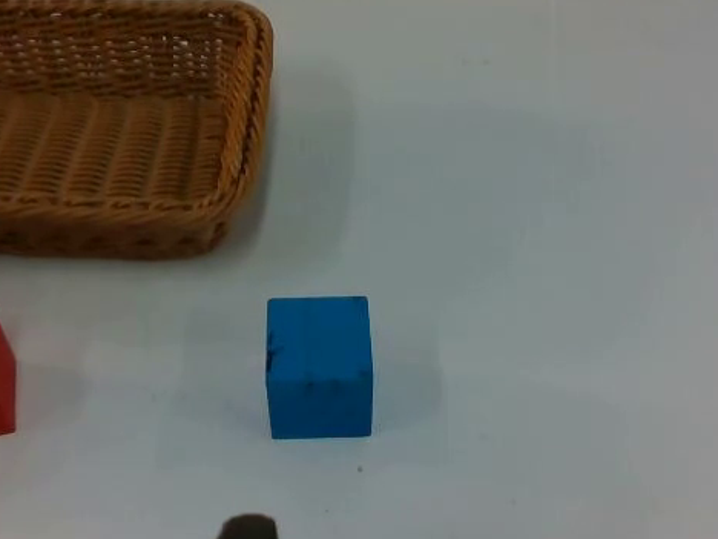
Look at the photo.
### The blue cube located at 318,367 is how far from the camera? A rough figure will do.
17 inches.

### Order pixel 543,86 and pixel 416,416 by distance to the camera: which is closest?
Pixel 416,416.

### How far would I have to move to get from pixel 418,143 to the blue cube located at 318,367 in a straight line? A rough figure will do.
9 inches.

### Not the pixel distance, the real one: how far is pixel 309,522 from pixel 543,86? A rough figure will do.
14 inches.

